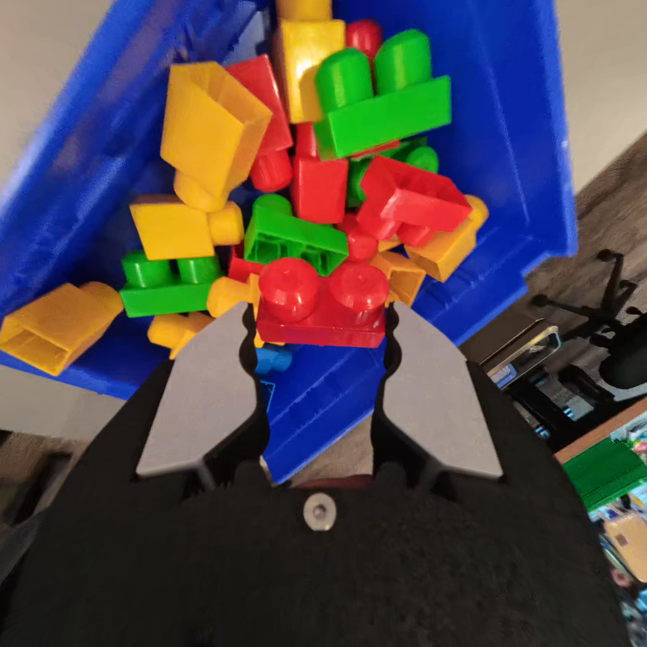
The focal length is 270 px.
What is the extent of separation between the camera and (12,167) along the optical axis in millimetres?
149

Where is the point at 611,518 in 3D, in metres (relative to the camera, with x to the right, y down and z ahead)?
(1.558, 1.055, 1.469)

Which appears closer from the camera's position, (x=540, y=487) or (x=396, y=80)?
(x=540, y=487)

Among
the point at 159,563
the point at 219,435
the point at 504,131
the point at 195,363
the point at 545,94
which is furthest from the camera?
the point at 504,131

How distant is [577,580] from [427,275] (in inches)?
7.97

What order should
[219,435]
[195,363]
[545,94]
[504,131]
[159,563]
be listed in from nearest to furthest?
[159,563] < [219,435] < [195,363] < [545,94] < [504,131]

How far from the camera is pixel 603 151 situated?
10.21 inches

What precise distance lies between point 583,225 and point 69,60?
1857 millimetres

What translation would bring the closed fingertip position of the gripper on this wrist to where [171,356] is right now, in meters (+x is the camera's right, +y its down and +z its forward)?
(-0.117, 0.035, 0.066)

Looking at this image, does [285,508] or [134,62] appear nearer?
[285,508]

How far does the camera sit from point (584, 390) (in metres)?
1.772

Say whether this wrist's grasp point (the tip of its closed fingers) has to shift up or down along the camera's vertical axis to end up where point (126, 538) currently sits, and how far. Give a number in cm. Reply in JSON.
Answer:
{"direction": "down", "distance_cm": 4.9}

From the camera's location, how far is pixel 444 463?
61 mm

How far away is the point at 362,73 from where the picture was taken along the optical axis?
12.4 cm

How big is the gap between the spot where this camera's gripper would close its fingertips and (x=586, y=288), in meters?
2.178

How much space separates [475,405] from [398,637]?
53 millimetres

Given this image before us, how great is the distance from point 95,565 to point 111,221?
0.191 metres

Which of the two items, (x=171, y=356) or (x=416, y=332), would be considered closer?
(x=416, y=332)

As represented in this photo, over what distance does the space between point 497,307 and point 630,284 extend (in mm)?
2227

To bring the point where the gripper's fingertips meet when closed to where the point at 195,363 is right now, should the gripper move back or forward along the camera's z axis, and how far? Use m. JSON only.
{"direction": "back", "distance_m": 0.056}

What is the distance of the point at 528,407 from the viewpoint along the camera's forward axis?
3.853ft

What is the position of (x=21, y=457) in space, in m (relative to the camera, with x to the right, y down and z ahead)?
(-1.270, 0.564, 1.140)

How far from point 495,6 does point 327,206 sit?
0.107 m

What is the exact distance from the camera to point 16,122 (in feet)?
0.460

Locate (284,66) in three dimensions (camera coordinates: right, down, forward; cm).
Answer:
(-1.9, -12.7, 13.5)

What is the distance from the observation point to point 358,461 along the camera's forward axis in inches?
83.29

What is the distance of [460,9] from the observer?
0.367ft
